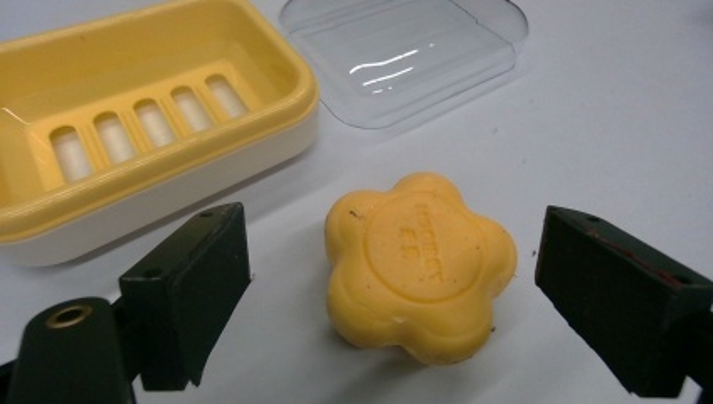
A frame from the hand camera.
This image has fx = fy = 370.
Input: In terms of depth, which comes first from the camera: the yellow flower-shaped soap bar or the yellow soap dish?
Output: the yellow flower-shaped soap bar
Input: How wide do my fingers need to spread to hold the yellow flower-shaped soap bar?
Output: 5.8cm
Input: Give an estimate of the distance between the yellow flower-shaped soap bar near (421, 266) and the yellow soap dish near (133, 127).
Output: 14.1cm
